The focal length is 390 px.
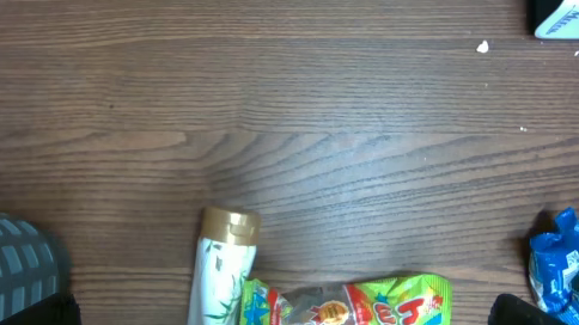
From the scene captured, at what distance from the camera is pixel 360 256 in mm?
349

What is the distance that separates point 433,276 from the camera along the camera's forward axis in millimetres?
318

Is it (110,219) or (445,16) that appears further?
(445,16)

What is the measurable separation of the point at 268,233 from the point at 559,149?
0.281 metres

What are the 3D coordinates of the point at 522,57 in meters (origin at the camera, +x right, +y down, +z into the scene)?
(0.219, -0.098, 0.373)

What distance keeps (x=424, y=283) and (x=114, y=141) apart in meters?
0.296

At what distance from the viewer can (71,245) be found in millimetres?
340

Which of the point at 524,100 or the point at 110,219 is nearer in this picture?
the point at 110,219

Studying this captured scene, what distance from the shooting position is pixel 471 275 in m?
0.351

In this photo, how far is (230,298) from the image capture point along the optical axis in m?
0.295

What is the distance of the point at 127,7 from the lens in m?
0.364

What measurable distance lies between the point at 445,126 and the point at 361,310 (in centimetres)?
18.4

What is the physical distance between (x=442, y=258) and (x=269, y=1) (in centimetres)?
28.6

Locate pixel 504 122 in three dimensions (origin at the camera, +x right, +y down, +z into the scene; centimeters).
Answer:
(20.0, -3.7, 36.6)

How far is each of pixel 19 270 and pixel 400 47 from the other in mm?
355

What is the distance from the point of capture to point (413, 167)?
0.359m

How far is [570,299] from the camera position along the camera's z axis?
0.321 meters

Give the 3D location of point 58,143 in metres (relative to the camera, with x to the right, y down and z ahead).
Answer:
(-0.212, -0.017, 0.349)

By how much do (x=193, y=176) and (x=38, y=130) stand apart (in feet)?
0.487

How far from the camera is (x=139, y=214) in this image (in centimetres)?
34.5
